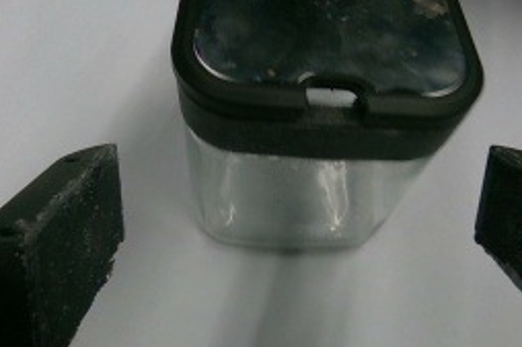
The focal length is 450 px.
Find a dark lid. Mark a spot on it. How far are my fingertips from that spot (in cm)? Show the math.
Where the fingertips would meet: at (301, 165), depth ≈ 11.2 cm
Dark lid: at (319, 9), depth ≈ 11.5 cm
Ahead = object depth - fingertip depth = 11.5 - 11.2 = 0.3 cm
Right of the fingertips ≈ 0.5 cm
Down from the fingertips ≈ -4.0 cm
Distance = √(ahead² + right² + down²) = √(0.3² + 0.5² + (-4.0)²) = 4.0 cm
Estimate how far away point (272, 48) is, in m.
0.106
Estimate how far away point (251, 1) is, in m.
0.115
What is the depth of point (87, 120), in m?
0.193
